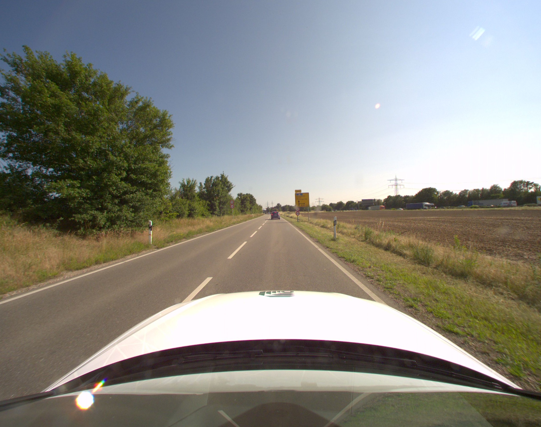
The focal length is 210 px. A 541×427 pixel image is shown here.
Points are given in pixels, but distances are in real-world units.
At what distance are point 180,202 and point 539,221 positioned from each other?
30.3 meters

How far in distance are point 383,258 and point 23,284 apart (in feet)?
30.7

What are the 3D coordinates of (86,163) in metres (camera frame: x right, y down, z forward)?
(-8.24, -2.21, 9.62)

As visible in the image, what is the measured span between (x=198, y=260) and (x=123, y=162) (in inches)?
277

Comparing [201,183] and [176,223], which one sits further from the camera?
[201,183]

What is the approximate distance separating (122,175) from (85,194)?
1.89 metres

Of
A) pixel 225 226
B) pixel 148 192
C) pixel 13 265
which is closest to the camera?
pixel 13 265

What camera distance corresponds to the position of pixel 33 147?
9.58 meters

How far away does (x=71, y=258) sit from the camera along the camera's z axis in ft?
22.3

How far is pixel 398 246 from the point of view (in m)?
7.68

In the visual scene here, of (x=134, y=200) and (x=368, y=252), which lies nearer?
(x=368, y=252)

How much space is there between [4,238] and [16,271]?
1033mm

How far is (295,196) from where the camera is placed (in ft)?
101

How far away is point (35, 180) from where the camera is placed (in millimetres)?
11149

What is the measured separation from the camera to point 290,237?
40.0 feet

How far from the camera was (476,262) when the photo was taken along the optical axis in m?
5.24

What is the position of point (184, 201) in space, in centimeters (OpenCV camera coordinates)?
(-871, -123, 2165)

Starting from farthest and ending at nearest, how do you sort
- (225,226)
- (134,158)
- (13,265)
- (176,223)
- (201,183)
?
1. (201,183)
2. (225,226)
3. (176,223)
4. (134,158)
5. (13,265)

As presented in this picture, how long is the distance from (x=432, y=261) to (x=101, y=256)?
1029 cm

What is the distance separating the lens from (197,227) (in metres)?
17.9

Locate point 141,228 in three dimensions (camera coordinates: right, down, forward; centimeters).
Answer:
(-708, 83, 1181)

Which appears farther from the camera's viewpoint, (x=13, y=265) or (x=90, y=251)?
(x=90, y=251)

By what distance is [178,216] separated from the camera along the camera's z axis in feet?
68.1
